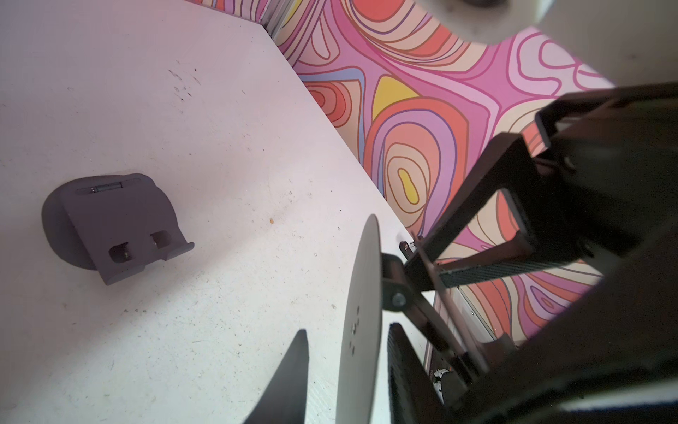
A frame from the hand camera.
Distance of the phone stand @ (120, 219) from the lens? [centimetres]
Looks like 19.4 centimetres.
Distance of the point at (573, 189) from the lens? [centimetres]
Looks like 10.3 centimetres.
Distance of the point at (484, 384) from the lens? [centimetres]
Looks like 7.0 centimetres.
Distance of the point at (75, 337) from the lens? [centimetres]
Looks like 16.0 centimetres.
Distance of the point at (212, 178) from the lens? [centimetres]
Looks like 28.5 centimetres.
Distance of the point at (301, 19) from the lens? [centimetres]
Looks like 58.2 centimetres.
